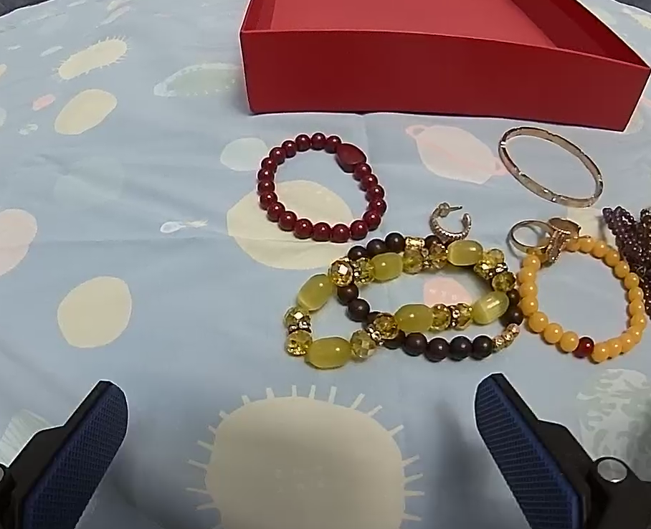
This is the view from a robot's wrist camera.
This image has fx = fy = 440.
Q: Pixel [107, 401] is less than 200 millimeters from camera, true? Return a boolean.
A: true
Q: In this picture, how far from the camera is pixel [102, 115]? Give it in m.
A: Pixel [102, 115] sits 0.238 meters from the camera.
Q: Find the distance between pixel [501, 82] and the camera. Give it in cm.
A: Pixel [501, 82] is at a depth of 21.2 centimeters.
